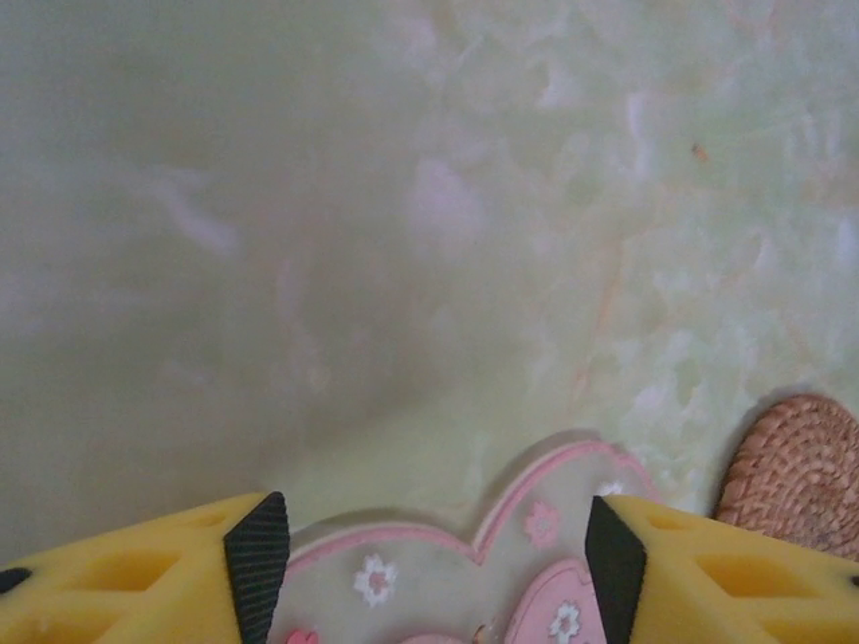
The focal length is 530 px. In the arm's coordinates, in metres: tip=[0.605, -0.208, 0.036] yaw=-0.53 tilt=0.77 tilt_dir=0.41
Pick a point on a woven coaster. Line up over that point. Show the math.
Woven coaster: at (792, 479)
Spot straight below the gripper: (399, 471)
Offset right in the picture ≈ 0.142 m
Offset up in the picture ≈ -0.014 m
Picture right, in the arm's axes = (cos(yaw), sin(yaw)) = (cos(-0.53), sin(-0.53)) = (0.863, -0.506)
Picture up, in the arm's axes = (-sin(yaw), cos(yaw)) = (0.506, 0.863)
Move = offset right × picture right + offset up × picture up = 0.142 × (0.863, -0.506) + (-0.014) × (0.506, 0.863) = (0.115, -0.084) m
Target = tip + move = (0.605, -0.208) + (0.115, -0.084) = (0.720, -0.292) m
Distance to move = √(0.115² + (-0.084)²) = 0.142 m
Lined up before moving (within 0.02 m)? 0.142 ≥ 0.02, so no
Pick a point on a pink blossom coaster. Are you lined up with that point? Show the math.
Pink blossom coaster: at (395, 582)
Spot straight below the gripper: (399, 471)
Offset right in the picture ≈ 0.000 m
Offset up in the picture ≈ -0.022 m
Picture right, in the arm's axes = (cos(yaw), sin(yaw)) = (cos(-0.53), sin(-0.53)) = (0.863, -0.506)
Picture up, in the arm's axes = (-sin(yaw), cos(yaw)) = (0.506, 0.863)
Move = offset right × picture right + offset up × picture up = 0.000 × (0.863, -0.506) + (-0.022) × (0.506, 0.863) = (-0.011, -0.019) m
Target = tip + move = (0.605, -0.208) + (-0.011, -0.019) = (0.594, -0.227) m
Distance to move = √((-0.011)² + (-0.019)²) = 0.022 m
Lined up (within 0.02 m)? 0.022 ≥ 0.02, so no
